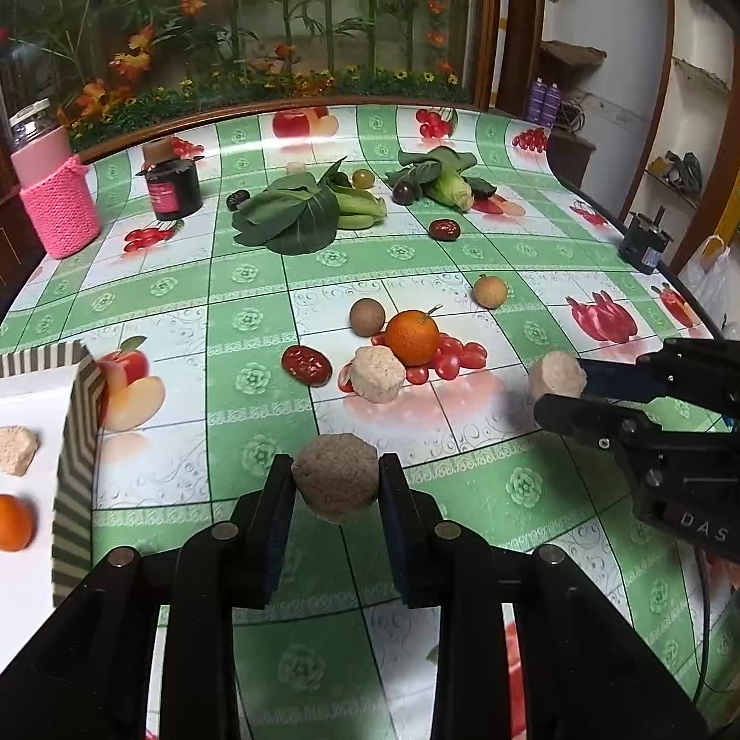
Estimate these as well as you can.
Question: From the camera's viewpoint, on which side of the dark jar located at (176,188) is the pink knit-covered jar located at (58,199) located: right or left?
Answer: Left

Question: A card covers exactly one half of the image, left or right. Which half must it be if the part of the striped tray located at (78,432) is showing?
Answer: Right

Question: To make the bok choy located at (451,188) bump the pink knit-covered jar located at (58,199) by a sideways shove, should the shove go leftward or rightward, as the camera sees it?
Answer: Leftward

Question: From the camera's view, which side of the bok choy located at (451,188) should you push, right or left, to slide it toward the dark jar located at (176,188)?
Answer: Right

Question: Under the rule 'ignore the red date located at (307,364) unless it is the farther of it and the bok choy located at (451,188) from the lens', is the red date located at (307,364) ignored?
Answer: Yes

